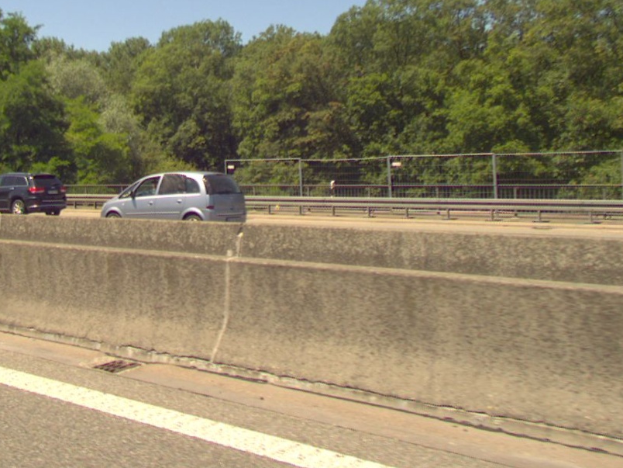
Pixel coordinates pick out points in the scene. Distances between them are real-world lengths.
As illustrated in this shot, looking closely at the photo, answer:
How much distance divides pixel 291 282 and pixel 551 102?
62.7 metres

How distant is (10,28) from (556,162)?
42.1 m

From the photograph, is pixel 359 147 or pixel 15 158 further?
pixel 359 147

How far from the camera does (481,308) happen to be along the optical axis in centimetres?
512

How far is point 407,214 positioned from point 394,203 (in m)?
2.02

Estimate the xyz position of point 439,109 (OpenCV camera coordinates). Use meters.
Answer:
(10.89, -10.74, 72.11)

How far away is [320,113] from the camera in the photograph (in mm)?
73220

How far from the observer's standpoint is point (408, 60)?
76006 mm

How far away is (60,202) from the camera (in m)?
26.4

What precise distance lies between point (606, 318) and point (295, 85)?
232 ft

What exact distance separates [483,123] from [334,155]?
13.4 meters

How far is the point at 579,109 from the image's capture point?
205 feet

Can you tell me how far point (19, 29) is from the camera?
176 feet

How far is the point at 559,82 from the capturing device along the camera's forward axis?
67.5 metres

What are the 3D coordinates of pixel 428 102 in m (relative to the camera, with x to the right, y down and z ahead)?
(9.94, -11.31, 71.66)

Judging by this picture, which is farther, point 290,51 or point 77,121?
point 290,51

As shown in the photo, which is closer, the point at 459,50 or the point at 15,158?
the point at 15,158

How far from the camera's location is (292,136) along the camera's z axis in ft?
252

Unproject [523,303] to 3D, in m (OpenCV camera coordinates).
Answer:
(1.20, 0.38, 5.01)

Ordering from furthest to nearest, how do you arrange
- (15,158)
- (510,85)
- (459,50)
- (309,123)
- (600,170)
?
1. (459,50)
2. (309,123)
3. (510,85)
4. (600,170)
5. (15,158)

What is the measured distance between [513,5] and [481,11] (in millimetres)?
5587

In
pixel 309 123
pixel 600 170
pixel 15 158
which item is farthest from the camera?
pixel 309 123

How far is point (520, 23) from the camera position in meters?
73.1
